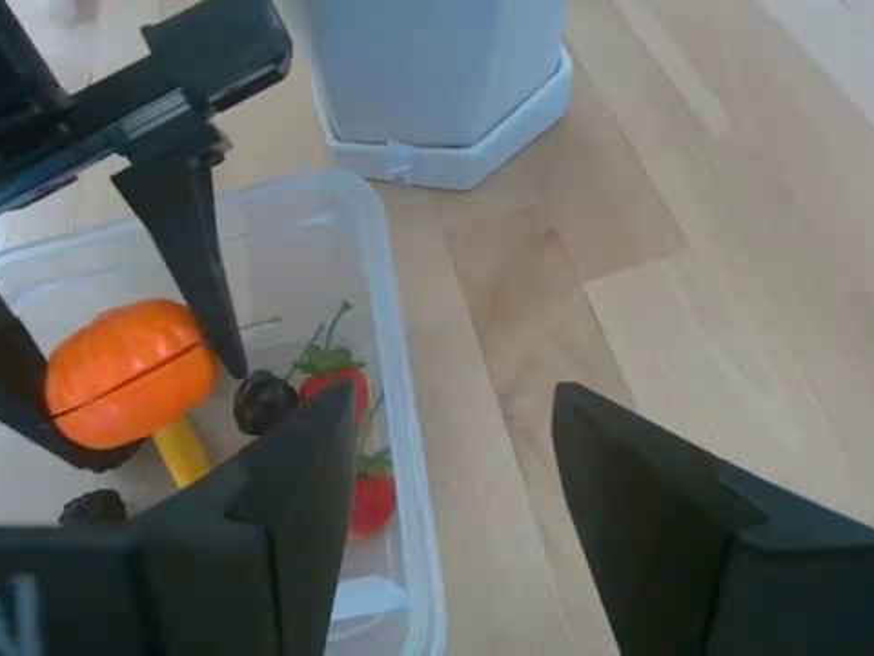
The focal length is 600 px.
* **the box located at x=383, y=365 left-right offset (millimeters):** 14 to the left
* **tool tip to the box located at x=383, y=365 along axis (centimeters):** 5.0
